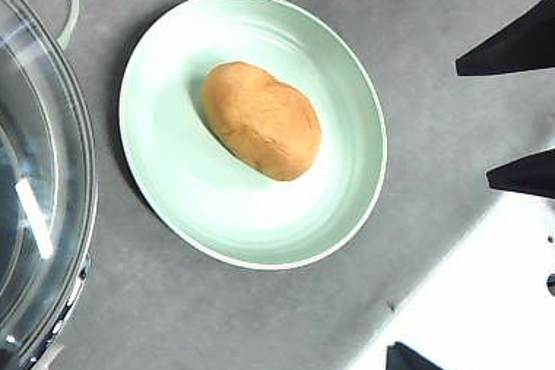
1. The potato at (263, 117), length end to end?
9.5 cm.
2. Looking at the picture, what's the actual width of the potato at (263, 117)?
6.1 cm.
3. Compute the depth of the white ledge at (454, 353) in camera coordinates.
50.5 cm.
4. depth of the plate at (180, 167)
46.5 cm.
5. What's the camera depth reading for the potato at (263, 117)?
44.1 cm.
